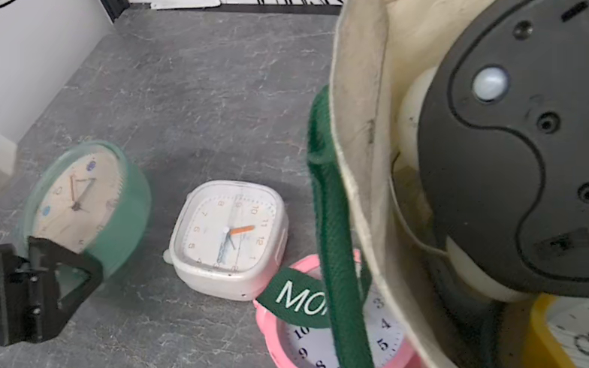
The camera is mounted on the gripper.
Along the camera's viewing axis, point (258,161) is 52 centimeters out.
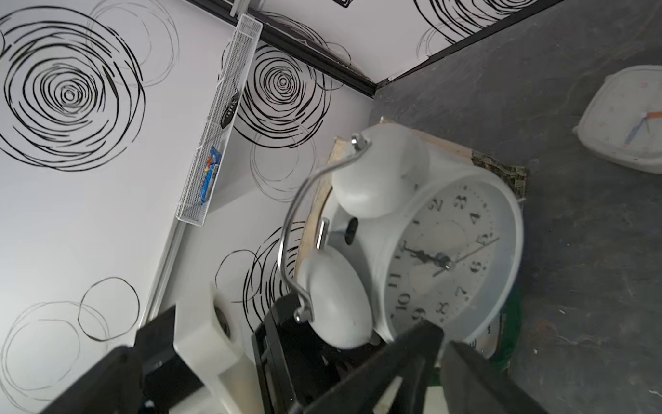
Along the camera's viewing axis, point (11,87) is 55 centimeters out.
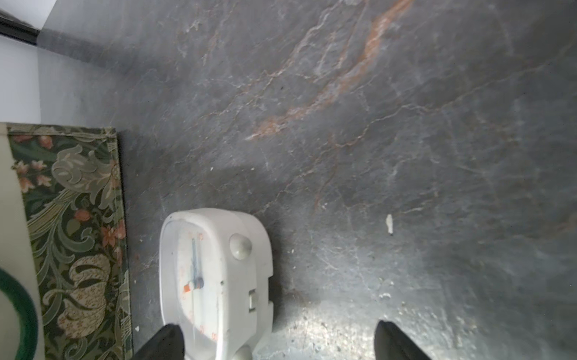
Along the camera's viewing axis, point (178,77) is 23 centimeters out.
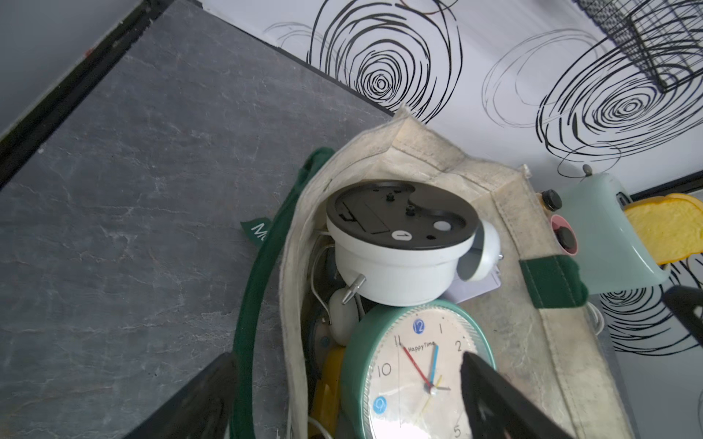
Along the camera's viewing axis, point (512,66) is 48 centimeters out.
